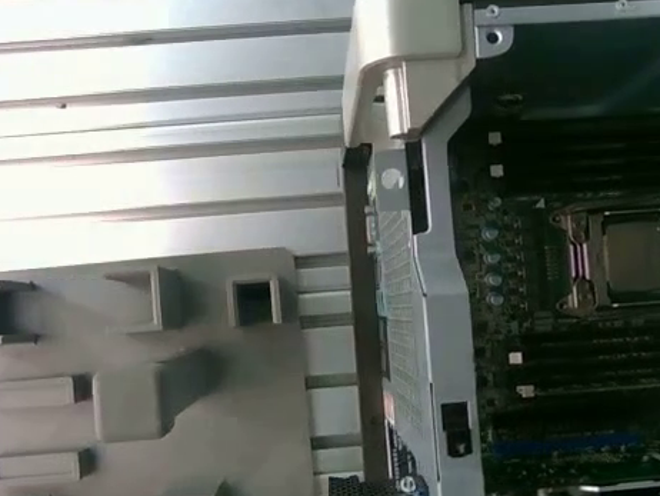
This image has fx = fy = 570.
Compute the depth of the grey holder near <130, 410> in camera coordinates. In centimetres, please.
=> 22.2 cm
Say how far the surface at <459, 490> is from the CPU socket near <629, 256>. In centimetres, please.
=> 22.8 cm
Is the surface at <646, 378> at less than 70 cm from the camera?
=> yes
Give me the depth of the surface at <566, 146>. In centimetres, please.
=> 36.8 cm
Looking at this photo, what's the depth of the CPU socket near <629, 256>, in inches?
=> 14.0 in
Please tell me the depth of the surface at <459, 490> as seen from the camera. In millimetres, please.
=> 198 mm
